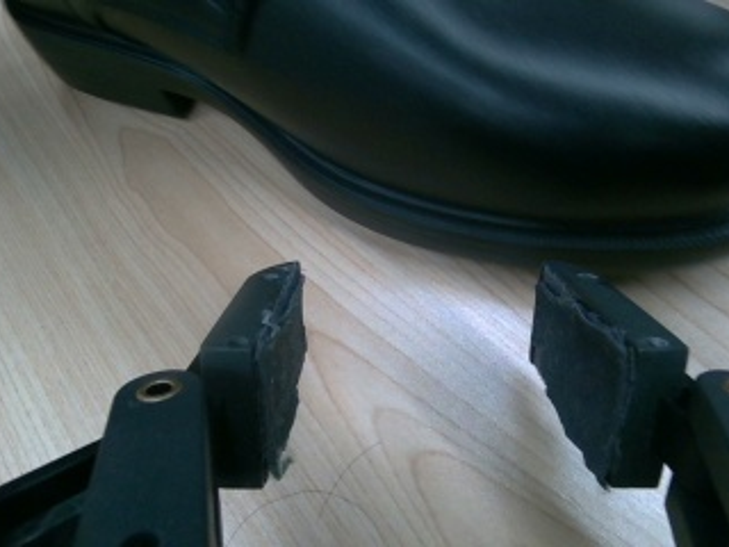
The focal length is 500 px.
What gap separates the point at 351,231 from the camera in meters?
0.159

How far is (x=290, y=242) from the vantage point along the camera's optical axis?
0.162 metres

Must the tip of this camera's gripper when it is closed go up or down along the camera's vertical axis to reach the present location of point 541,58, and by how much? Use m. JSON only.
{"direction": "up", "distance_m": 0.046}

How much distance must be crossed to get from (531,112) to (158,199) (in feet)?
0.460

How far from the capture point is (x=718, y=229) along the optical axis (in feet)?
0.359

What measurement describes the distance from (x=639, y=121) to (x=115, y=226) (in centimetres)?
16.9

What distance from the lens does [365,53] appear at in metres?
0.097

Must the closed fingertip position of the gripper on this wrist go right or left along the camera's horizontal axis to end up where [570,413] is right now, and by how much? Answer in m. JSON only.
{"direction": "right", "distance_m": 0.022}

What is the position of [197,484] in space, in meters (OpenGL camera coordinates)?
(-0.018, -0.022, -0.053)

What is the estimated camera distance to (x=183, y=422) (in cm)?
6.1

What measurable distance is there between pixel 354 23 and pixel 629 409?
84 millimetres

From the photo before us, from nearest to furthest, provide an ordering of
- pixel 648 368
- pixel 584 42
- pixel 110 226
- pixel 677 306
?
pixel 648 368, pixel 584 42, pixel 677 306, pixel 110 226

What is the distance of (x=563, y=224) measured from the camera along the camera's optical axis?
98 mm

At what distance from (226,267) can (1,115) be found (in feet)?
0.502

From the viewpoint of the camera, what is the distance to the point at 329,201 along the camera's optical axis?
15.6cm

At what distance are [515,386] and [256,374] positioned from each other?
8.2cm

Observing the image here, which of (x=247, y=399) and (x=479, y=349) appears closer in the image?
(x=247, y=399)

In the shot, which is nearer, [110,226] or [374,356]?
[374,356]

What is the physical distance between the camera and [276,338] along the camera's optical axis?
0.074 m

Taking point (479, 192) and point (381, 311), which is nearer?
point (479, 192)

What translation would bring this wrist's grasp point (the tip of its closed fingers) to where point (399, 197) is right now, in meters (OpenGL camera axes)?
(-0.004, 0.025, -0.007)

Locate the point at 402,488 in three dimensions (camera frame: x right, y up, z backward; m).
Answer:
(0.009, -0.053, -0.122)

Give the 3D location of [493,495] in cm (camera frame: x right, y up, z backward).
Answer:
(3.1, -5.3, -11.7)

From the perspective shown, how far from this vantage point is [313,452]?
130 millimetres

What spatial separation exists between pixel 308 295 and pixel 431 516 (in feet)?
0.230

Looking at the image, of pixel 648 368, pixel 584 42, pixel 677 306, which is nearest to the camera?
pixel 648 368

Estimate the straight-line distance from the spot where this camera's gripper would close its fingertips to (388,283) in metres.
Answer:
0.037
